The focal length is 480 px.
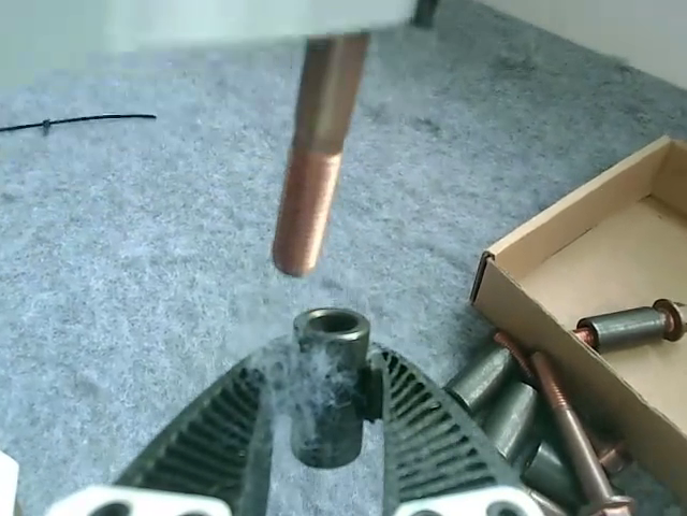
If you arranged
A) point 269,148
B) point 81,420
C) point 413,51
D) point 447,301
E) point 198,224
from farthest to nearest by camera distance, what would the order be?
point 413,51, point 269,148, point 198,224, point 447,301, point 81,420

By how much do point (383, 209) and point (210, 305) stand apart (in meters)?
0.116

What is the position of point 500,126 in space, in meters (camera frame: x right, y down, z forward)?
(0.106, -0.097, 0.357)

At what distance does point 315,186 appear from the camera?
0.262 feet

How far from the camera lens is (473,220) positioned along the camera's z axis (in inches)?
11.48

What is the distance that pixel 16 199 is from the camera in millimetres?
298

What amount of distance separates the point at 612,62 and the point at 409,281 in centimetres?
31.4

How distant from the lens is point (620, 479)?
19.7cm

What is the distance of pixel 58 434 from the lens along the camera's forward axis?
205mm

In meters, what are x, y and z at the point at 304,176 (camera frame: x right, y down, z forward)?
(-0.009, -0.013, 0.079)

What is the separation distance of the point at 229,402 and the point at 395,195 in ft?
0.732

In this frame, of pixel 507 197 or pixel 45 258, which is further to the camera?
pixel 507 197

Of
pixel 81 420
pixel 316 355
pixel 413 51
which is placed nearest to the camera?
pixel 316 355

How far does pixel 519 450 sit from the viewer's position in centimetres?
19.5

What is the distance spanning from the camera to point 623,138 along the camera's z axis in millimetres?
352

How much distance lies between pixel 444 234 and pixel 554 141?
0.427 ft

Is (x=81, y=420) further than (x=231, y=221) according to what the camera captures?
No

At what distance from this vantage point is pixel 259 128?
0.350 metres

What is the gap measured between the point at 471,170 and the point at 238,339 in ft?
0.614

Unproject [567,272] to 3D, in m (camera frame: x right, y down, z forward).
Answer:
(0.115, 0.008, 0.265)

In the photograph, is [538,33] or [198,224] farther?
[538,33]

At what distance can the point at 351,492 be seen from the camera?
192 mm

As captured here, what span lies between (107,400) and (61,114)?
0.246 meters
